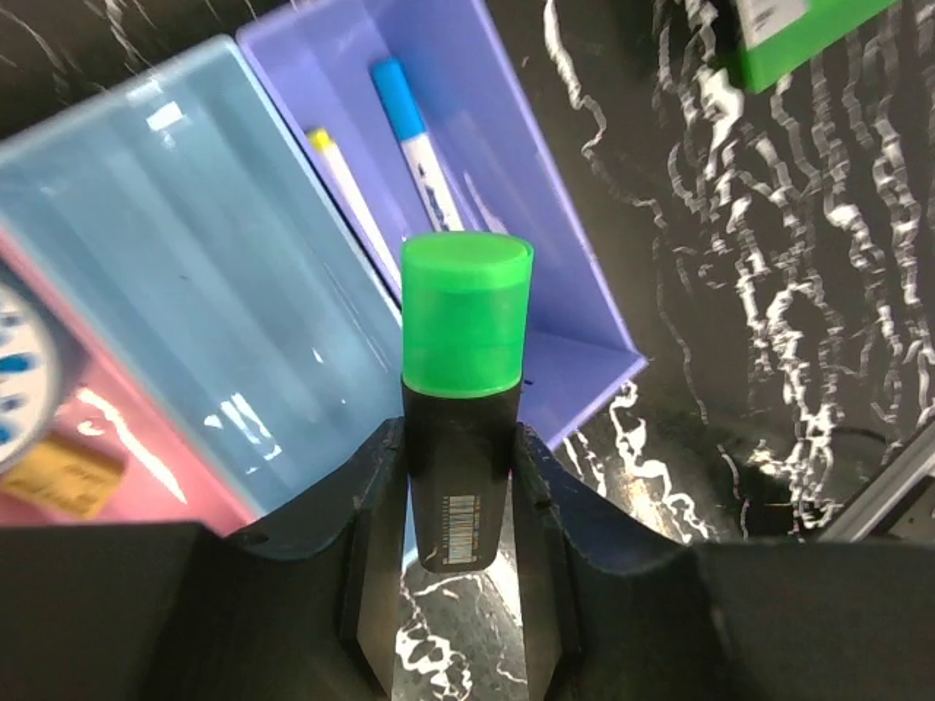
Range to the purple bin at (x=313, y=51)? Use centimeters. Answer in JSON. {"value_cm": 22.0}
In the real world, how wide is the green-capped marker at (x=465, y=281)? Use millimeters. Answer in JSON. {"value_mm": 25}
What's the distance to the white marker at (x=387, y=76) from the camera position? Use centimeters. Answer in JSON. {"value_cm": 22.7}
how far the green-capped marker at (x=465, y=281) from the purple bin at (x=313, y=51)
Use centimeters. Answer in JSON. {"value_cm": 16.9}
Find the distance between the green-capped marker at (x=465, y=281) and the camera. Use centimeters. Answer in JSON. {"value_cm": 10.2}
